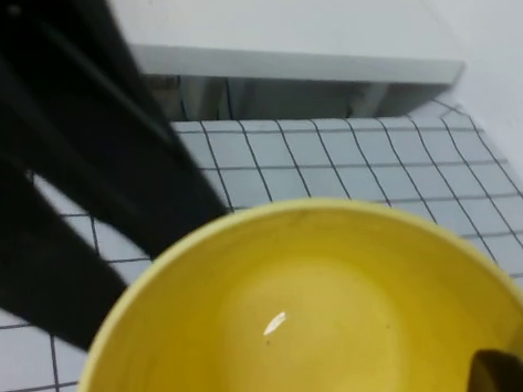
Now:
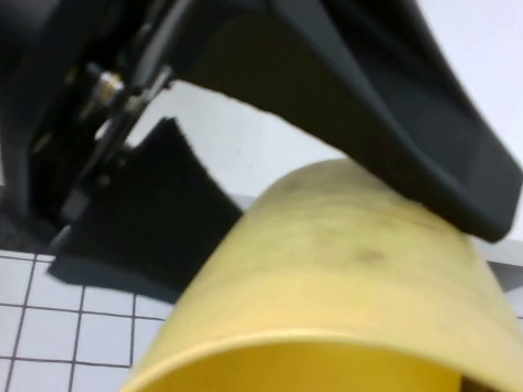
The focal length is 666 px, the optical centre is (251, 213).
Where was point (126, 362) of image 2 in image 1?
hidden
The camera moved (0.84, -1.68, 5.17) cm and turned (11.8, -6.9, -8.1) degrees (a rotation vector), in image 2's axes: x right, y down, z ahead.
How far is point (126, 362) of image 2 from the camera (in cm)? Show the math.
In image 1: hidden, so can't triangulate
Depth by eye ≈ 41.5 cm
